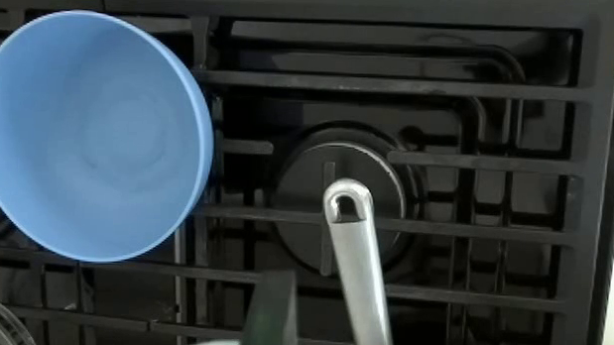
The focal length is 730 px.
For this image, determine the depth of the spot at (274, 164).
59 cm
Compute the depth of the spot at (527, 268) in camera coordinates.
56 cm
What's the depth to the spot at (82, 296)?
64 cm
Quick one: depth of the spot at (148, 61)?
55 cm
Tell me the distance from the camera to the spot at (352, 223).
43 cm
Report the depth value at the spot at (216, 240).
59 cm
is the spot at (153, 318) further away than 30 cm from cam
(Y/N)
Y
